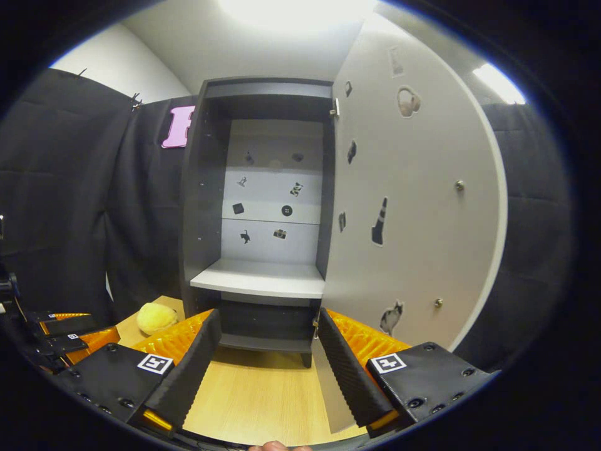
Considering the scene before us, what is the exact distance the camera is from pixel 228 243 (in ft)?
2.154

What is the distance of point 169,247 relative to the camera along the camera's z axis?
73.1 cm

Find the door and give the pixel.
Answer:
(418, 207)

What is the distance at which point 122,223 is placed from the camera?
64.9cm

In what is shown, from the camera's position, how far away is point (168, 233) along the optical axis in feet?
2.383

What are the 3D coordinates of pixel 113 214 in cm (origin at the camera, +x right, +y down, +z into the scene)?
(-86.1, -6.8, 62.9)

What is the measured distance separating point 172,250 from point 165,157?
18.96 inches

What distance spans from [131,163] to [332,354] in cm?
105.0

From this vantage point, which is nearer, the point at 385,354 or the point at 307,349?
the point at 385,354

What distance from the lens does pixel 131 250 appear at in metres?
0.669

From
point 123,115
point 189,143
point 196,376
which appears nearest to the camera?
point 196,376

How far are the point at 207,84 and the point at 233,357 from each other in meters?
0.940

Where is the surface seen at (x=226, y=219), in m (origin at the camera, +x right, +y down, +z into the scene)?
(-0.251, -0.024, 0.650)

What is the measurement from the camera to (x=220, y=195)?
24.50 inches

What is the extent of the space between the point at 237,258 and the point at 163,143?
69.0 centimetres

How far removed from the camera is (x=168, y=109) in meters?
0.672

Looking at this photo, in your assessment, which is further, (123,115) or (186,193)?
(123,115)

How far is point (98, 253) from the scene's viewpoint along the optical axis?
1.811 feet
